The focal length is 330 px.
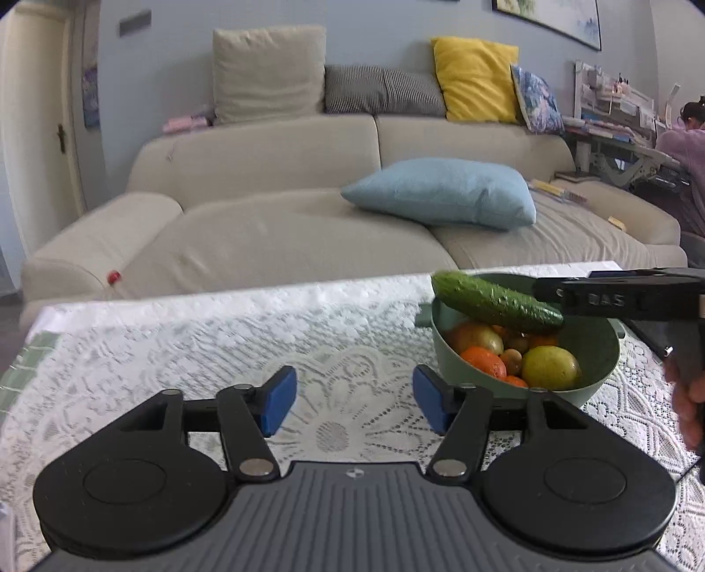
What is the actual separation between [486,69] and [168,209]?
1398 mm

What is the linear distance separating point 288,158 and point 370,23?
74.0 centimetres

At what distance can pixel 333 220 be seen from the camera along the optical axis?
74.3 centimetres

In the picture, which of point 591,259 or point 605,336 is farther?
point 591,259

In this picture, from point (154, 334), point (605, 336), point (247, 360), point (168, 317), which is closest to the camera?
point (605, 336)

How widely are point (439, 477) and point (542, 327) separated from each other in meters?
0.305

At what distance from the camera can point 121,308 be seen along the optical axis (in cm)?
46.4

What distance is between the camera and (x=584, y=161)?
1273mm

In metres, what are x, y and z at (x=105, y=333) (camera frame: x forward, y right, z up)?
(0.400, -0.386, -0.062)

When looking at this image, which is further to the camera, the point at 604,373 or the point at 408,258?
the point at 408,258

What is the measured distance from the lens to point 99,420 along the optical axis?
0.264 meters

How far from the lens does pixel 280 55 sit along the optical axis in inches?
39.16

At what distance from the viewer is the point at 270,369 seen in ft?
1.157

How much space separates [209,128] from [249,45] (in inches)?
14.58

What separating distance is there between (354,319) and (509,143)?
1.223 m

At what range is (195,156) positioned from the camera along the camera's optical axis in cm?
104.9

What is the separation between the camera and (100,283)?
572 millimetres

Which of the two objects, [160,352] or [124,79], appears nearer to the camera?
[160,352]

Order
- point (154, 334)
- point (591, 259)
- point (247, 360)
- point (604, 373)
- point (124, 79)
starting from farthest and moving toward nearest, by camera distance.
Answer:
1. point (124, 79)
2. point (591, 259)
3. point (154, 334)
4. point (247, 360)
5. point (604, 373)

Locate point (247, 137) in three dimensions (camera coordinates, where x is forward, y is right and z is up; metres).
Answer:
(1.071, -0.391, 0.579)

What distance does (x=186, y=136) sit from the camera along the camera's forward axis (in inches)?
41.49

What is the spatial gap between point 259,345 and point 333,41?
1.316 metres

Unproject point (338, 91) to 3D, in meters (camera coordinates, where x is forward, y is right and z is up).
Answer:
(1.109, -0.060, 0.792)
